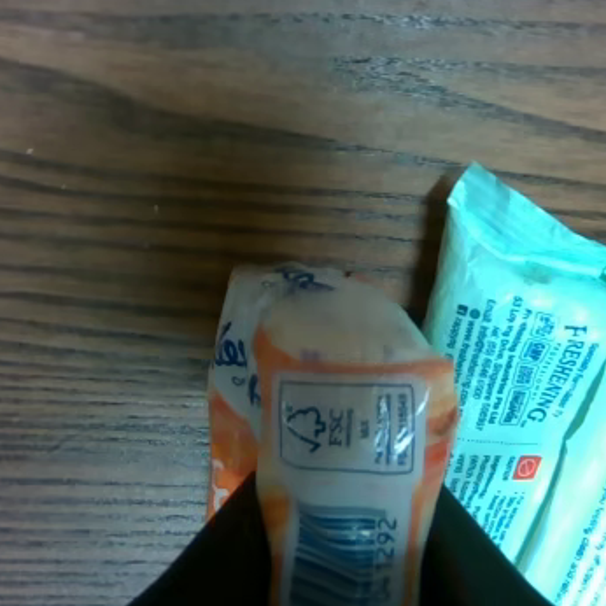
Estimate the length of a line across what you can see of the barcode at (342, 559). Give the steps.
Physical size ~ 1.0 cm
Edge pixels: (294, 556), (381, 562)
Apparent size = sqrt((381 - 294)**2 + (562 - 556)**2) = 87 px
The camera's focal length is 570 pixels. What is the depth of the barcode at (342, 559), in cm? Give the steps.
Depth = focal length * physical size / apparent size = 570 * 1.0 / 87 = 6.6 cm
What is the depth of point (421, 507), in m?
0.068
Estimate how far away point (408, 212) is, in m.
0.112
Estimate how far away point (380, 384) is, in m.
0.065
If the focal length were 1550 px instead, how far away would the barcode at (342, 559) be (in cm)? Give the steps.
Depth = focal length * physical size / apparent size = 1550 * 1.0 / 87 = 17.8 cm
